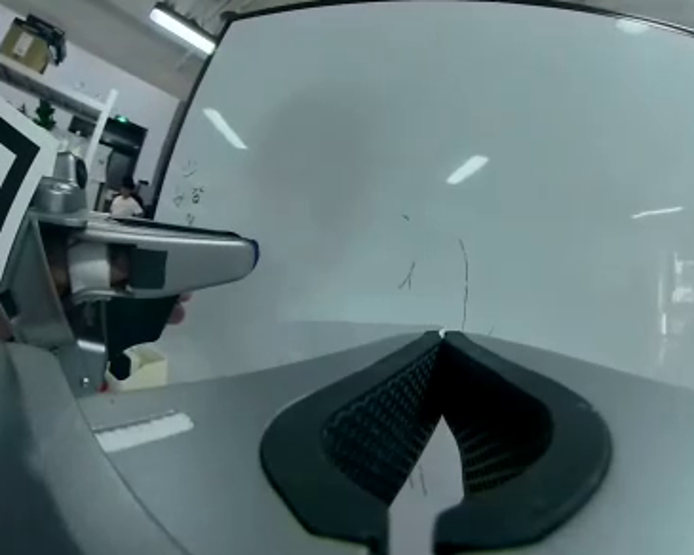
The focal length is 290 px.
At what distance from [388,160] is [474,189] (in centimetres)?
13.0

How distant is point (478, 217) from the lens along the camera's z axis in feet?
1.10

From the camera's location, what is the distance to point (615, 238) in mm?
265

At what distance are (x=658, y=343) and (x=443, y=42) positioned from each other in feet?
1.87

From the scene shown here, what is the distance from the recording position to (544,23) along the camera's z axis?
27.5 cm

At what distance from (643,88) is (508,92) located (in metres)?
0.24

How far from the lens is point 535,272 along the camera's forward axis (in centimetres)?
31.1

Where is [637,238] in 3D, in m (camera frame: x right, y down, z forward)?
(0.371, -0.025, 0.252)

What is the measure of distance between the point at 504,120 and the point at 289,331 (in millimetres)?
432

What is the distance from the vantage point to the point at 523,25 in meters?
0.29

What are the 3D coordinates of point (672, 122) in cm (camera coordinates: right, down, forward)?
(47.9, -20.4, 20.6)

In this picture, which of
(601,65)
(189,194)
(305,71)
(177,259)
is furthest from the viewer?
(189,194)

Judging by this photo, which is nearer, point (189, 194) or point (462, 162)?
point (462, 162)

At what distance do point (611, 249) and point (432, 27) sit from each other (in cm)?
46.6

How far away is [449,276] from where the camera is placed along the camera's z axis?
13.88 inches

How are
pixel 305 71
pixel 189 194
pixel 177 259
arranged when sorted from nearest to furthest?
pixel 177 259, pixel 305 71, pixel 189 194

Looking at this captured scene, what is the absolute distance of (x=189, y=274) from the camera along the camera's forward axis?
0.524ft

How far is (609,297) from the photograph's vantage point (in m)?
0.27

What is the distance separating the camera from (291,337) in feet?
1.43

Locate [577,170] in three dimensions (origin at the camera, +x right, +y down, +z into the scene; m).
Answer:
(0.301, -0.130, 0.280)

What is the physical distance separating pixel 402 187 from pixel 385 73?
0.21m

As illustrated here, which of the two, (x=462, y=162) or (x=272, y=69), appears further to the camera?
(x=272, y=69)
